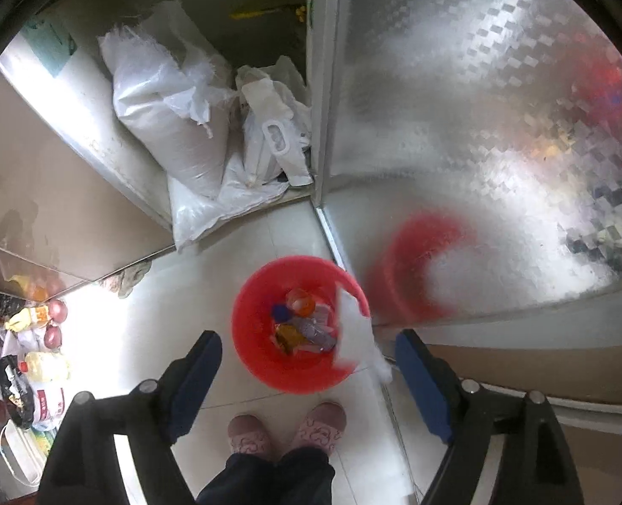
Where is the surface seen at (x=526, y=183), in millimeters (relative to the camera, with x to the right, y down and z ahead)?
(104, -35, 90)

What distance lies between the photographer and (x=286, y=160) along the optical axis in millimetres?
505

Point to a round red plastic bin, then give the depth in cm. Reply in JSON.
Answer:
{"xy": [261, 355], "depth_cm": 45.6}

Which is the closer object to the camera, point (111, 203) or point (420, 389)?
point (420, 389)

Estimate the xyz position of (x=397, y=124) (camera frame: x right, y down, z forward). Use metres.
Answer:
(0.073, -0.109, 0.191)

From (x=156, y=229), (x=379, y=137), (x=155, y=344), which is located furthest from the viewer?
(x=155, y=344)

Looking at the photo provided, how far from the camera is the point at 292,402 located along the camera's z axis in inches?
22.45

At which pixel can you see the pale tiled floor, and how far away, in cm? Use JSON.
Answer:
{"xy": [167, 295], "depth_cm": 64.2}

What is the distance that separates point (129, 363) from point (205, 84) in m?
0.748

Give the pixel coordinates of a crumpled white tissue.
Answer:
[352,330]

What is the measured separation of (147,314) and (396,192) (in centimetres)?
71.4

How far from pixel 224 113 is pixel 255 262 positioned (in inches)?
15.34

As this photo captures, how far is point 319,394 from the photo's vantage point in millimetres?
577

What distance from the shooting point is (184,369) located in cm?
8.1

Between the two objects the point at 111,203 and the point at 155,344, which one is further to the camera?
the point at 155,344

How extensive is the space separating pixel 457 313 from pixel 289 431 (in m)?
0.571

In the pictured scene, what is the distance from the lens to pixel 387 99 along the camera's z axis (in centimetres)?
18.9

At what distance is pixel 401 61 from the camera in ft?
0.469

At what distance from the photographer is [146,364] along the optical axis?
58.3 centimetres

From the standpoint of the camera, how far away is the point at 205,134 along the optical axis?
15.39 inches
